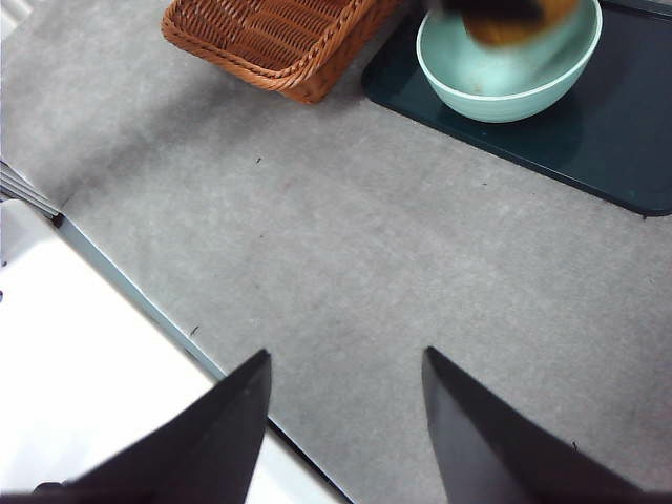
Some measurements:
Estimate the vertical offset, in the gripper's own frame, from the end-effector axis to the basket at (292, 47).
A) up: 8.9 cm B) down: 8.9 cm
A) up: 8.9 cm
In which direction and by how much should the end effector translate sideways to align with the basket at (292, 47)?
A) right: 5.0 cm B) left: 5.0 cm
B) left: 5.0 cm
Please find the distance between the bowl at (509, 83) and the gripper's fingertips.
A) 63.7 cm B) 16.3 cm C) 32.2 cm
C) 32.2 cm
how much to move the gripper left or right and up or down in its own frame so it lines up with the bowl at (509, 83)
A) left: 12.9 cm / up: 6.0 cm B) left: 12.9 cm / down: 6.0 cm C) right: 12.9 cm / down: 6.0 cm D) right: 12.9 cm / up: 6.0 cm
D) right: 12.9 cm / up: 6.0 cm
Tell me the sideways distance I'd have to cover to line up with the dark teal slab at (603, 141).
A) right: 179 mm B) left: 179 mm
A) right: 179 mm
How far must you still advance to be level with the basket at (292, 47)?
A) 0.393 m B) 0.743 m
A) 0.393 m
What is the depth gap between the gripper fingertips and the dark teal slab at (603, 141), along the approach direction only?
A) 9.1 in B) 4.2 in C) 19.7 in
A) 9.1 in
